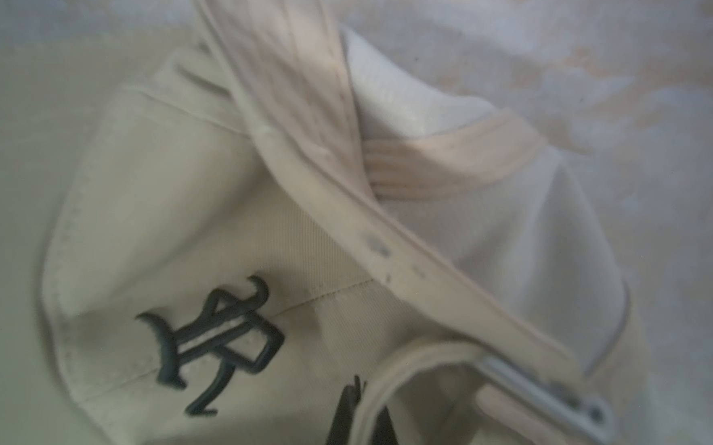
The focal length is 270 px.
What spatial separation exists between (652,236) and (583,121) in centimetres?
4.4

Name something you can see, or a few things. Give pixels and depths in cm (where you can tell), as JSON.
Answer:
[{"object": "black embroidered logo", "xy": [214, 343], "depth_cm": 10.9}, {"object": "cap", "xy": [188, 229]}]

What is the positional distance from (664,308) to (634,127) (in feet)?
0.196

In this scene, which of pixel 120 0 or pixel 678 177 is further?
pixel 120 0

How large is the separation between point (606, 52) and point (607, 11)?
0.043ft

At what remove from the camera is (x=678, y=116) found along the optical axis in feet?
0.300

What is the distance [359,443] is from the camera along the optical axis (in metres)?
0.066

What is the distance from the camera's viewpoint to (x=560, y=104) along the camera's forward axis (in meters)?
0.100

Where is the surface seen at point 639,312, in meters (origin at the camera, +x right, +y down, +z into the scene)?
(0.100, 0.030, 0.092)

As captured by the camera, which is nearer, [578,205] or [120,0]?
[578,205]

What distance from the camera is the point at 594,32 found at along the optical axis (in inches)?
3.86

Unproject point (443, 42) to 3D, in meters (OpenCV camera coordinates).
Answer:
(0.034, -0.066, 0.109)

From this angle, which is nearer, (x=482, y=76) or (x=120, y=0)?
(x=482, y=76)

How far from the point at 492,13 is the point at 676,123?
0.238 ft

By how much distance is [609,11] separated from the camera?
9.7 centimetres

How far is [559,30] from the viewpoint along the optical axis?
0.101m

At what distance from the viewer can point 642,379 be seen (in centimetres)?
9.2

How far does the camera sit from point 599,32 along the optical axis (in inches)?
3.84
